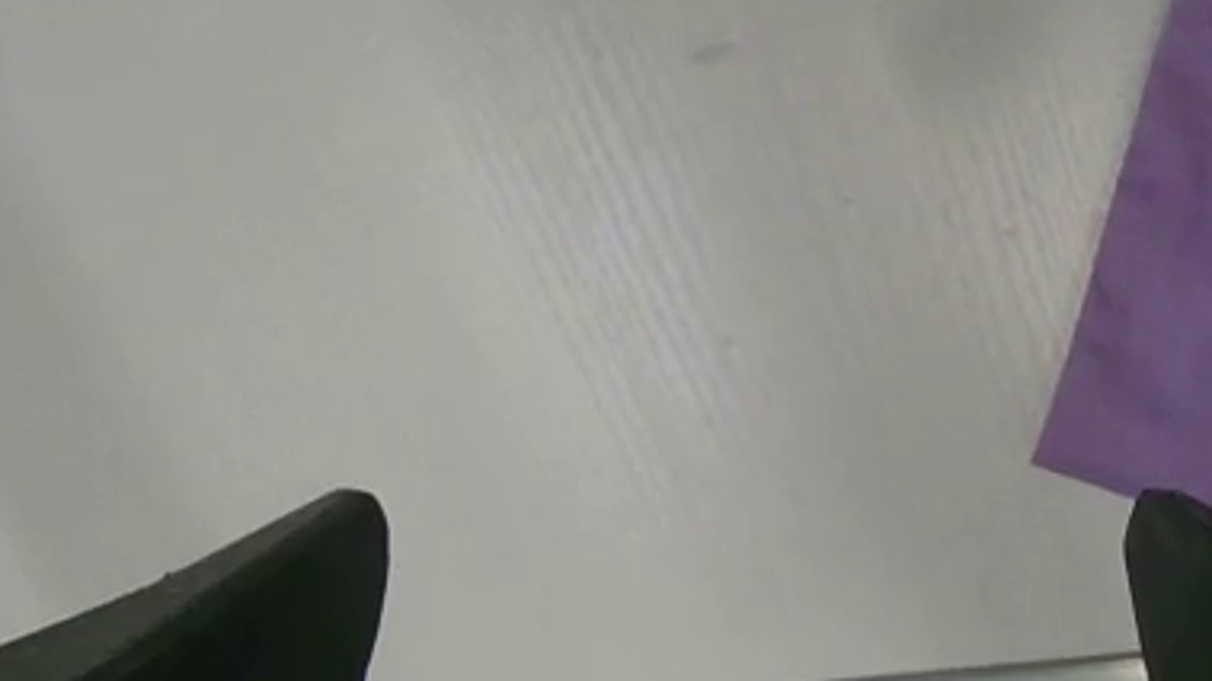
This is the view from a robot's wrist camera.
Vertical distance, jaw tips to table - 14.4 centimetres
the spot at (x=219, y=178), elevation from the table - 0.0 centimetres
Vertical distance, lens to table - 26.4 centimetres
